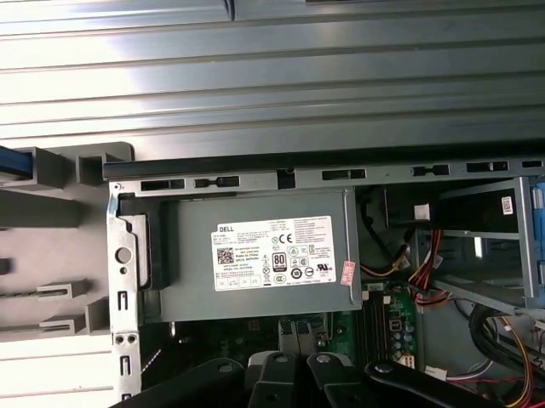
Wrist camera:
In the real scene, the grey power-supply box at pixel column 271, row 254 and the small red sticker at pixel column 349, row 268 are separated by 5.1 cm, point to point.
